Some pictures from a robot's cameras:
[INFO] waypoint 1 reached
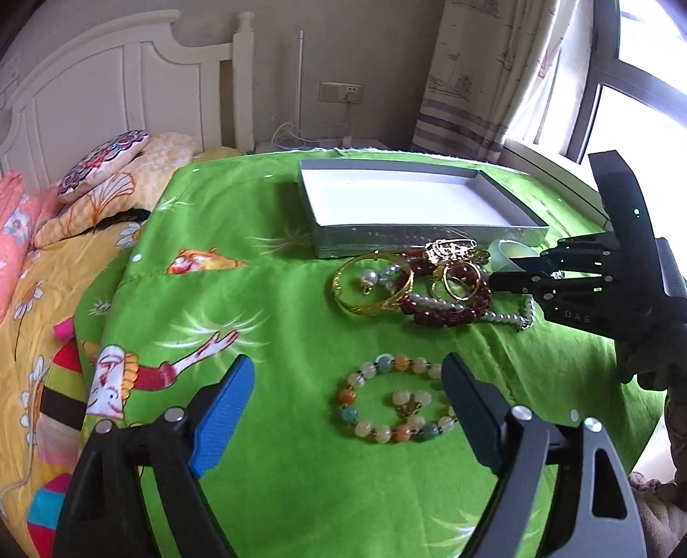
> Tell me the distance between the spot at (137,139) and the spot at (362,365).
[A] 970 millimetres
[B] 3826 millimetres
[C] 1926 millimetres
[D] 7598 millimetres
A
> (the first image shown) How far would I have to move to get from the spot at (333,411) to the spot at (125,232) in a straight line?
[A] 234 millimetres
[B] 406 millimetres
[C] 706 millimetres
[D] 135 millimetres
C
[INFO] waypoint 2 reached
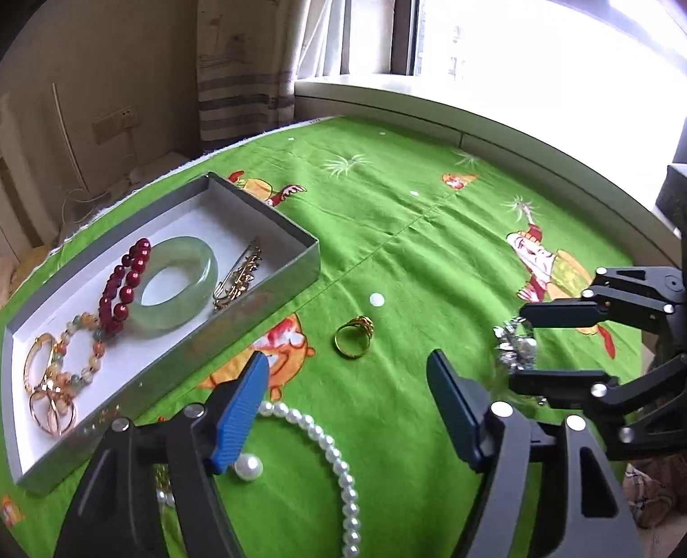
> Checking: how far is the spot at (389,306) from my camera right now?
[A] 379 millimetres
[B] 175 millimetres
B
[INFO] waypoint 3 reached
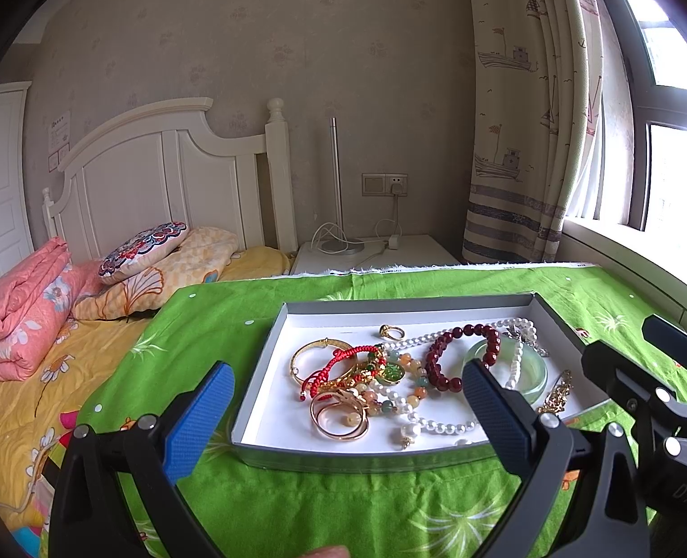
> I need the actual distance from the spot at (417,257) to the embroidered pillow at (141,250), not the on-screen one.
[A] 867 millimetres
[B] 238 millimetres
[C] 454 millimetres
A
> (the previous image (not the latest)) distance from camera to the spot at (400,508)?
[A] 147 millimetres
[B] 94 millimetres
B
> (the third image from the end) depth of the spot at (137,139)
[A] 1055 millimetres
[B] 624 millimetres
B
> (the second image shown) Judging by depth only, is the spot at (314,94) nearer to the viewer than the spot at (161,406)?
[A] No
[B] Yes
A
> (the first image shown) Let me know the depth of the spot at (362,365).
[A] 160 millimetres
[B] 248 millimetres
A
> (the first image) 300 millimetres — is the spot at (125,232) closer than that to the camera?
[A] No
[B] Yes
A
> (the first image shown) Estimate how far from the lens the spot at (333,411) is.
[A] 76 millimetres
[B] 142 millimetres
B
